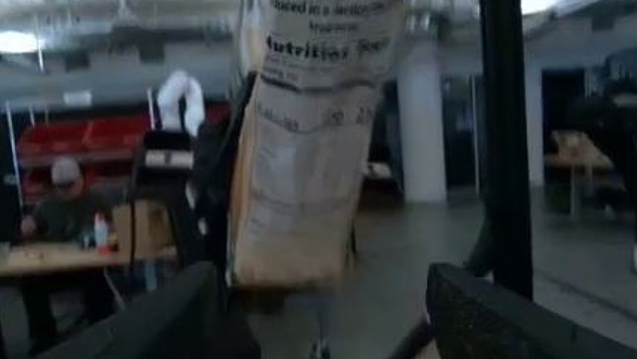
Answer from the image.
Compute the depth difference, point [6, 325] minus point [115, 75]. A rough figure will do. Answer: Around -156 cm.
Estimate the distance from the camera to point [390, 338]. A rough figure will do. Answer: Around 305 cm.
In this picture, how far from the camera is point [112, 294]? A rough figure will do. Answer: Around 307 cm.
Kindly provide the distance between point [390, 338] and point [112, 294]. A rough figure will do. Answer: Around 184 cm.
